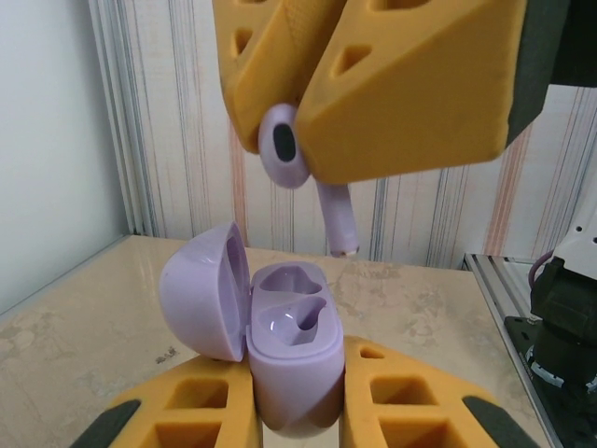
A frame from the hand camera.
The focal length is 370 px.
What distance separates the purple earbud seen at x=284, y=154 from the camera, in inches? 2.5 inches
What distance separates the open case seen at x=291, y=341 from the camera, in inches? 3.0 inches
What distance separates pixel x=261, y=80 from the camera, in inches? 2.7 inches
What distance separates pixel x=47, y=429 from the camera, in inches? 14.5 inches
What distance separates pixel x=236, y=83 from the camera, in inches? 2.6 inches
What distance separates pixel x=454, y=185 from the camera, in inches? 27.1 inches
